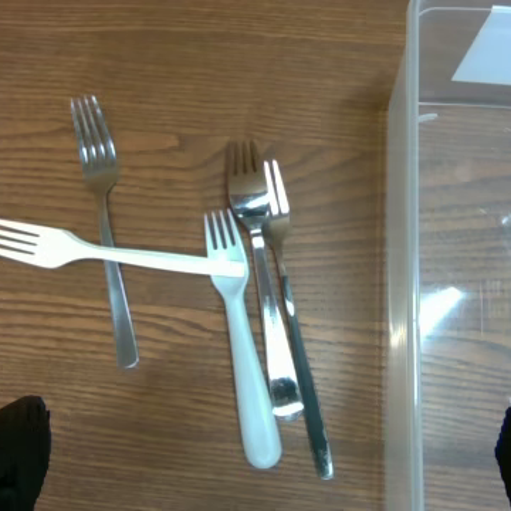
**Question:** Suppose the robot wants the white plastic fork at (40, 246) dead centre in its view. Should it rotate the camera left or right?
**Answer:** Left

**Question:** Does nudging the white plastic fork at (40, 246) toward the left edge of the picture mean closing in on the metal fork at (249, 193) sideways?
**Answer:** No

